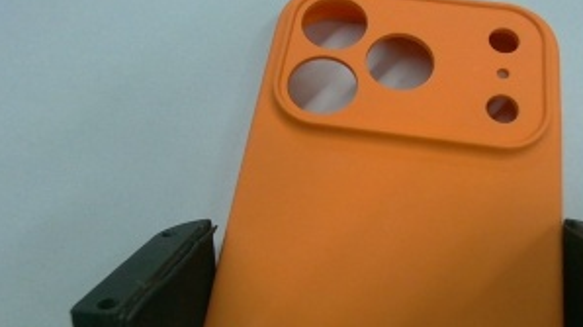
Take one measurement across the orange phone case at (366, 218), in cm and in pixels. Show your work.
True size: about 6.8 cm
Edge pixels: (229, 218), (559, 220)
Size in the image = sqrt((559 - 229)^2 + (220 - 218)^2) = 330 px
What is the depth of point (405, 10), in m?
0.100
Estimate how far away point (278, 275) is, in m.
0.084
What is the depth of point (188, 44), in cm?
12.6
